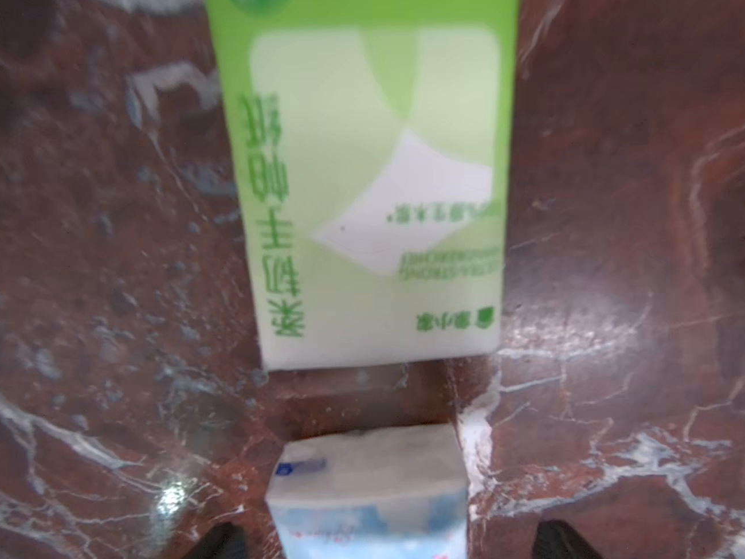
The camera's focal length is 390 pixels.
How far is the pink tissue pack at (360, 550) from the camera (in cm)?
10.9
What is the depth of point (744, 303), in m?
0.109
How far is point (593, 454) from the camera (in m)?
0.127
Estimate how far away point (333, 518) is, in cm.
10.1
